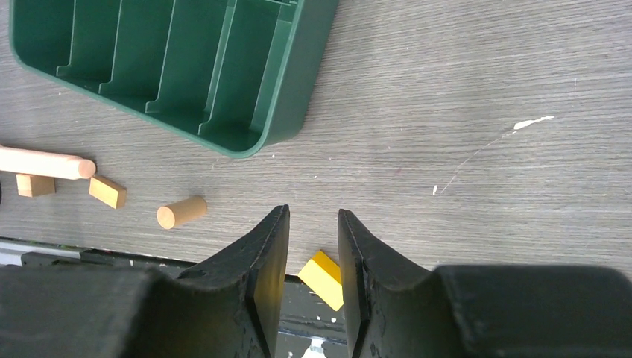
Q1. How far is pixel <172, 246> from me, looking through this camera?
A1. 40.2 cm

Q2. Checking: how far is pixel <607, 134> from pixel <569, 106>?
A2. 3.2 cm

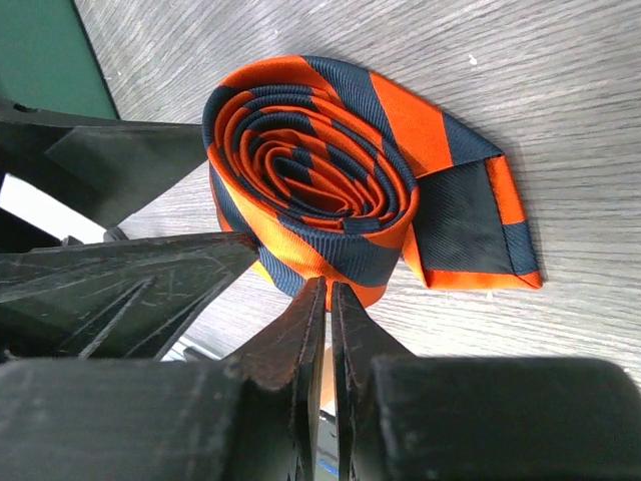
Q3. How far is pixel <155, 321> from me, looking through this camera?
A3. 15.9 cm

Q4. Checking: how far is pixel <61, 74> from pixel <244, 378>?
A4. 41.0 cm

